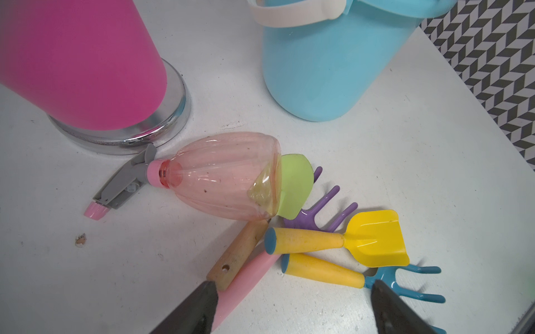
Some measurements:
planar fingertip move to the blue bucket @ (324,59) (cm; count right and down as positive): (5, -10)
forward gap from fingertips along the tool axis to the blue bucket (cm): 17
